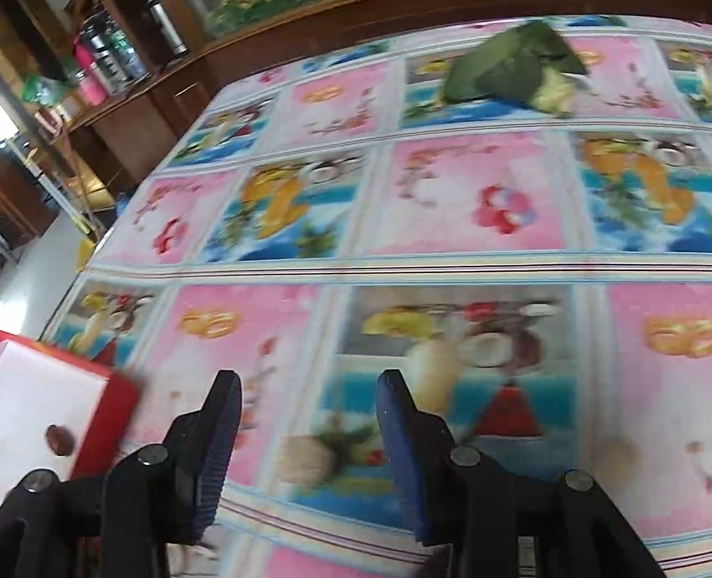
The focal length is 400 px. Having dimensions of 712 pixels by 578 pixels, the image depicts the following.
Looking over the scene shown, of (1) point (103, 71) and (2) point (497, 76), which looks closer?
(2) point (497, 76)

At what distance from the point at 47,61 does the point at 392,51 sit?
202.4 cm

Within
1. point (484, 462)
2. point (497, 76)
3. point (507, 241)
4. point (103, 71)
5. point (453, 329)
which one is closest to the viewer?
point (484, 462)

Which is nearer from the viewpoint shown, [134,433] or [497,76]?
[134,433]

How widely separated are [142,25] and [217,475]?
1.64 m

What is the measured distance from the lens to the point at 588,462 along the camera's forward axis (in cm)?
13.5

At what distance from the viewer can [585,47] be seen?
0.972 ft

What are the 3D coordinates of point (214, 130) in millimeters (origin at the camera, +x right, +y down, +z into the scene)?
(-178, -206, 457)

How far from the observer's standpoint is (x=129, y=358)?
0.854 feet

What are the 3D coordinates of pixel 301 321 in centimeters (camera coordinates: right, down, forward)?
(-3.2, 1.9, 23.1)

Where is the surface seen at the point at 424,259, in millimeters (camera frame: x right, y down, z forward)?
(40, -17, 230)

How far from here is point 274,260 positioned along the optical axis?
0.892 ft

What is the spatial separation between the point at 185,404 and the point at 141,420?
38 millimetres

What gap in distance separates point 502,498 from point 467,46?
422 millimetres

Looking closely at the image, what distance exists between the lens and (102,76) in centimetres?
126.0

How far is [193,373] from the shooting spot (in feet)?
0.76

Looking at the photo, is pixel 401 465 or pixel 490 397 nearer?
pixel 401 465

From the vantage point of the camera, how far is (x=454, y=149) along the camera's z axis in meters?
0.28

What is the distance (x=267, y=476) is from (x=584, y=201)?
242 millimetres

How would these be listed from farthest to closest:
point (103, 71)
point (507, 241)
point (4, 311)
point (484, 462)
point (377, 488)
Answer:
1. point (4, 311)
2. point (103, 71)
3. point (507, 241)
4. point (377, 488)
5. point (484, 462)

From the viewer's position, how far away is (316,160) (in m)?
0.34

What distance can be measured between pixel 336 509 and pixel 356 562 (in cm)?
2.7

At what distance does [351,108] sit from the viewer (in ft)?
1.24
